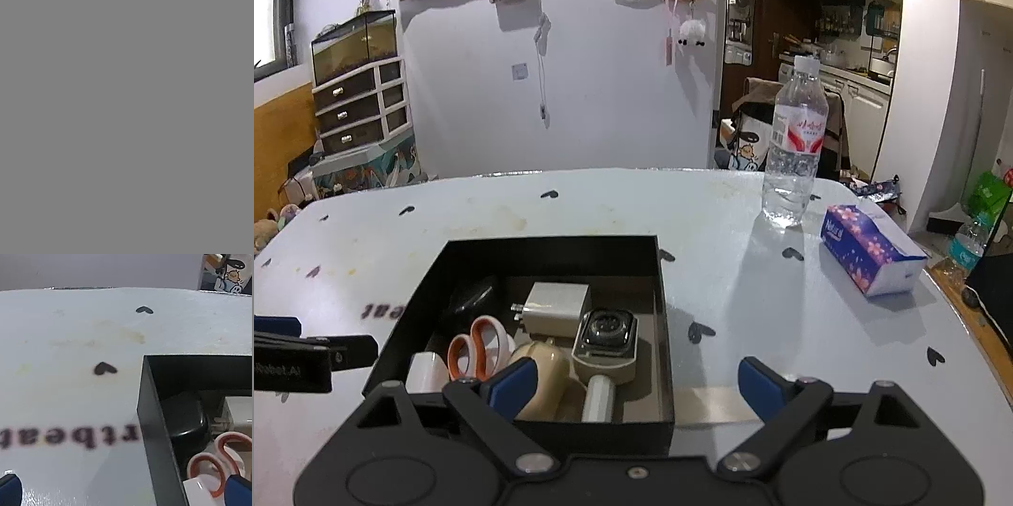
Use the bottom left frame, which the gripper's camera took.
Which one's further back, the white charger near x=249, y=414 or the white tablecloth near x=0, y=373?
the white tablecloth
Please report the distance between the lens and the black case near x=184, y=420. A rough figure will do. Don't use digits.
twenty-five centimetres
Range to the spot at pixel x=146, y=310? A rough figure will do. Don't use digits.
forty-nine centimetres
What is the distance between the camera and the spot at pixel x=49, y=394? A rough figure will do. Don't use digits.
thirty-two centimetres
Depth to the spot at pixel x=219, y=302, please. A rough figure will do. Don't use digits.
fifty-five centimetres
